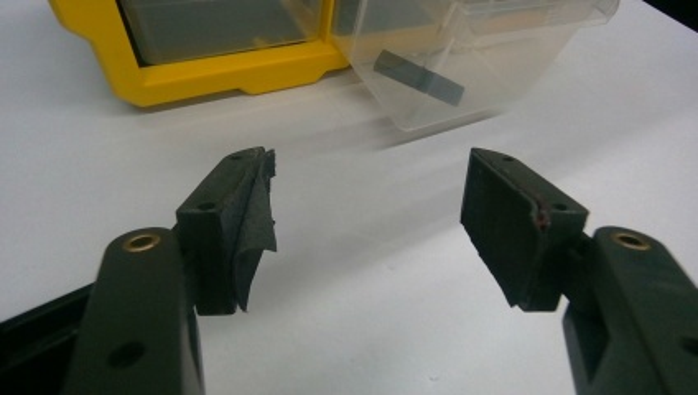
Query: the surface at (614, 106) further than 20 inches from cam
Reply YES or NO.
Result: NO.
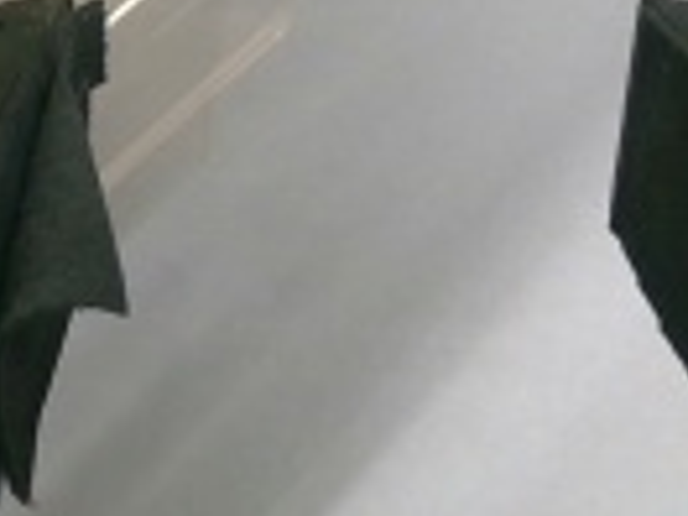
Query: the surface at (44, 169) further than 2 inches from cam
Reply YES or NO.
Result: YES.
